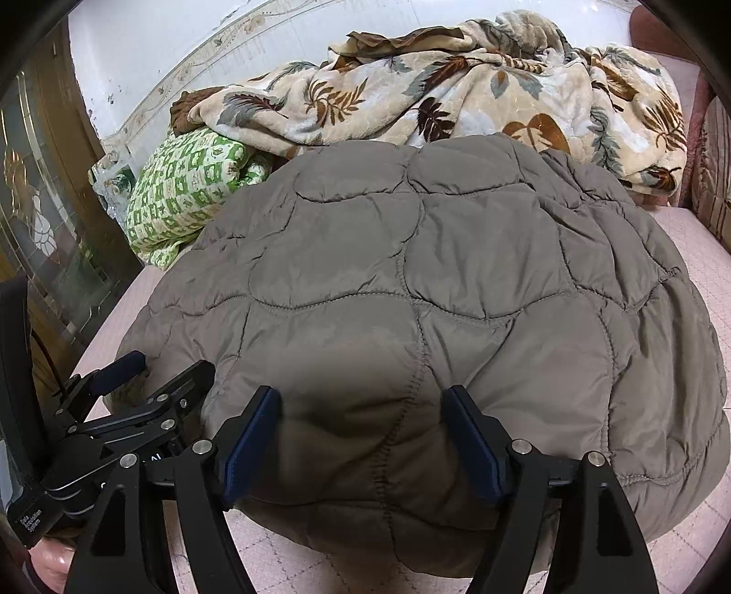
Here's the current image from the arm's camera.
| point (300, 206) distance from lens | 0.199 metres |
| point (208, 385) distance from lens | 0.146 metres |
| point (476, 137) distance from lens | 0.193 metres |
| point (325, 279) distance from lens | 0.146 metres |
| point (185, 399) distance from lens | 0.127 metres |
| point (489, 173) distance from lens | 0.168 metres |
